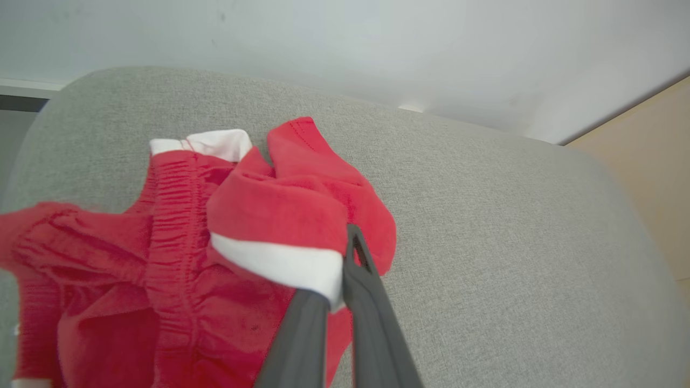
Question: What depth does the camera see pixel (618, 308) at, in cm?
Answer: Roughly 26.1 cm.

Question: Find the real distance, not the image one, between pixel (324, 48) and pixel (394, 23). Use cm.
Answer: roughly 11.8 cm

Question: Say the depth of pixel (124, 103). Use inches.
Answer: 7.4 in or so.

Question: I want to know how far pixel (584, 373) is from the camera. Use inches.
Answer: About 8.2 in from the camera.

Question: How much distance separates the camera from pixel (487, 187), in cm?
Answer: Maybe 26.2 cm.

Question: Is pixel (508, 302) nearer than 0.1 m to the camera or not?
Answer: No

